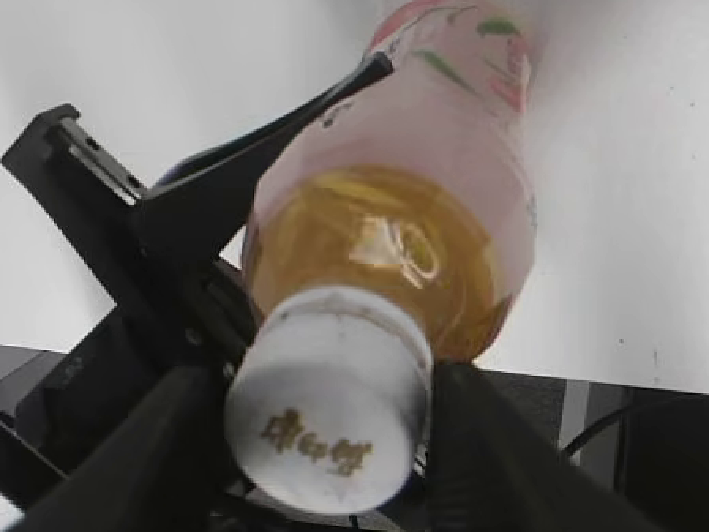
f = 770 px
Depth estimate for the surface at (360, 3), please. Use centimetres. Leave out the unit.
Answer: 31.4
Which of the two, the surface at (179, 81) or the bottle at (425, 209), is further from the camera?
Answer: surface at (179, 81)
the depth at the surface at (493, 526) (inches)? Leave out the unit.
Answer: 3.4
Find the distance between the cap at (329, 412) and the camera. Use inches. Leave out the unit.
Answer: 4.3
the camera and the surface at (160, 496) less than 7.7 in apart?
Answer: yes
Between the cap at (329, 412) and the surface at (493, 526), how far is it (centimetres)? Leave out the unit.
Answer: 3.1
